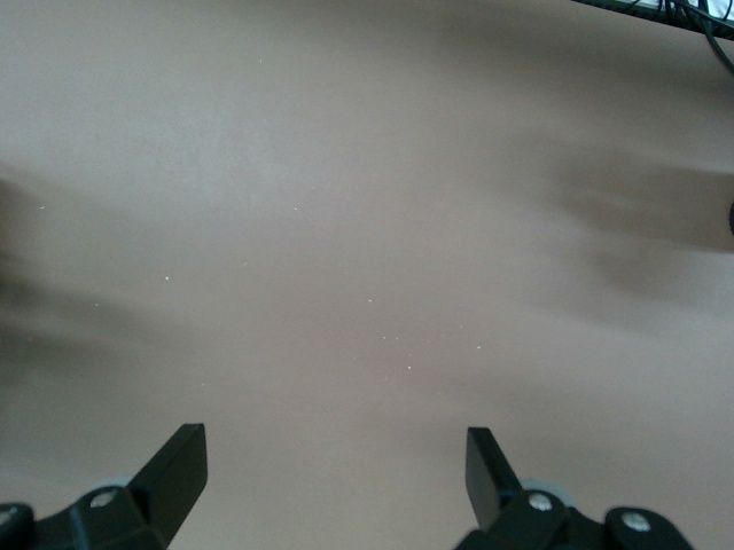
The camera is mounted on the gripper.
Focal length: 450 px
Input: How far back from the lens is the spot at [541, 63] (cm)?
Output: 53.8
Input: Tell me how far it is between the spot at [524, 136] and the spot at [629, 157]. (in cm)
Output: 13.1
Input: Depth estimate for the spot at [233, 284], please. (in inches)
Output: 22.5
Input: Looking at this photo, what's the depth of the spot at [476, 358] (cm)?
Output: 56.7
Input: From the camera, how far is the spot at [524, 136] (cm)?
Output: 54.5
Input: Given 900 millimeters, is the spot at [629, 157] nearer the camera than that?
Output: Yes.
